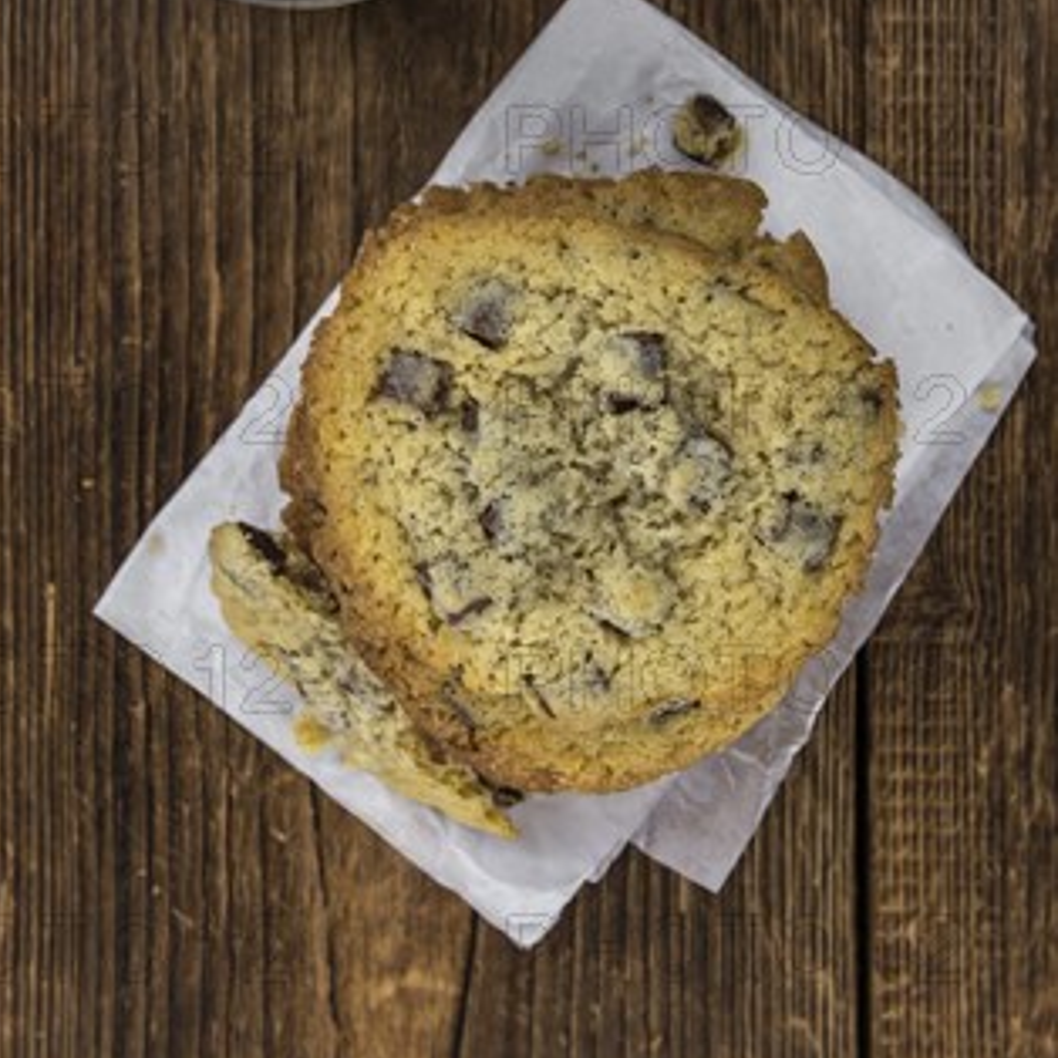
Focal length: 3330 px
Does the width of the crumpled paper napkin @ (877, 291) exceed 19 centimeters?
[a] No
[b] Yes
[a] No
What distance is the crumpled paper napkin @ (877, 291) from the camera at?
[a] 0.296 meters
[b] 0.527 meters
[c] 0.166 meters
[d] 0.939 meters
[b] 0.527 meters
